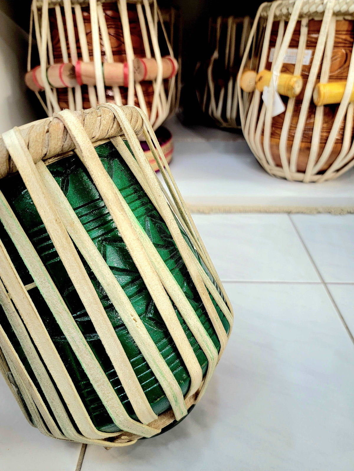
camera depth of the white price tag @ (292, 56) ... 76.7cm
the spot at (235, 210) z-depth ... 84.5cm
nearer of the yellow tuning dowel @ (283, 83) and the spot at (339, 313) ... the spot at (339, 313)
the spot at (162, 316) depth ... 45.2cm
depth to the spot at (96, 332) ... 44.0cm
